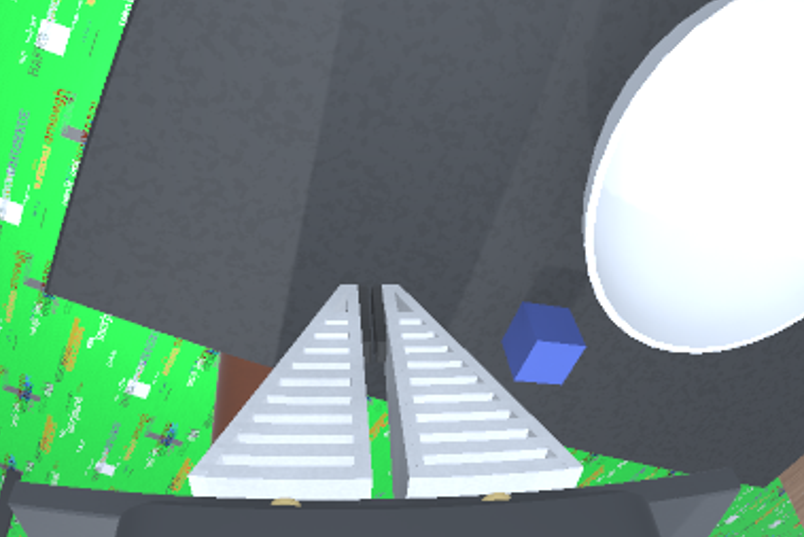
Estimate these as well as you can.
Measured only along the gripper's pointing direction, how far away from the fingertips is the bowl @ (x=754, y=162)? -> 8.7cm.
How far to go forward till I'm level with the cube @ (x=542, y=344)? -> 6.7cm.
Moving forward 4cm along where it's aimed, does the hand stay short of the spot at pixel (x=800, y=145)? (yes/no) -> Yes.
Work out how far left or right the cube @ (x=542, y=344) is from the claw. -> 7.9cm to the right.
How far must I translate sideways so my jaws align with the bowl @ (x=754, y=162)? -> 17.0cm to the right.
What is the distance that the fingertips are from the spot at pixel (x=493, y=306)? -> 13.5cm.
